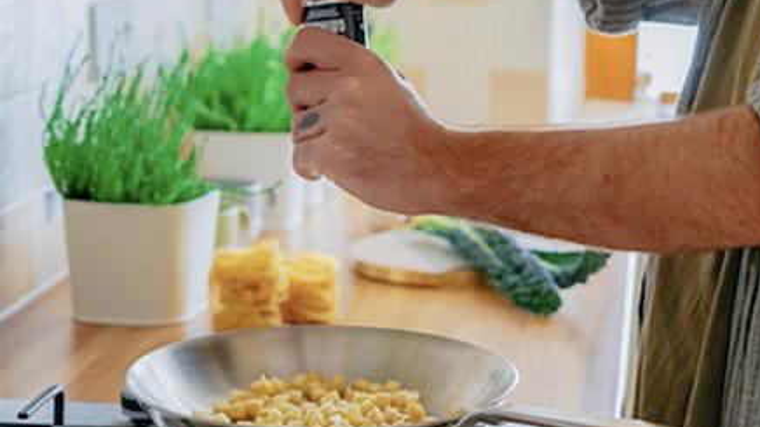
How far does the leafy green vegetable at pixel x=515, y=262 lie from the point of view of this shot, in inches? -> 101.2 in from the camera.
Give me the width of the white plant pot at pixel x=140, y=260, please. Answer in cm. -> The white plant pot at pixel x=140, y=260: about 13.0 cm.
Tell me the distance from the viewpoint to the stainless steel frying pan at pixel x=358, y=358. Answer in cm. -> The camera is 201.6 cm from the stainless steel frying pan at pixel x=358, y=358.
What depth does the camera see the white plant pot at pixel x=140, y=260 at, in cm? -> Close to 234.7 cm.
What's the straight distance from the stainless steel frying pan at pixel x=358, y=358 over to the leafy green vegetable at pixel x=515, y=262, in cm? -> Close to 56.7 cm.
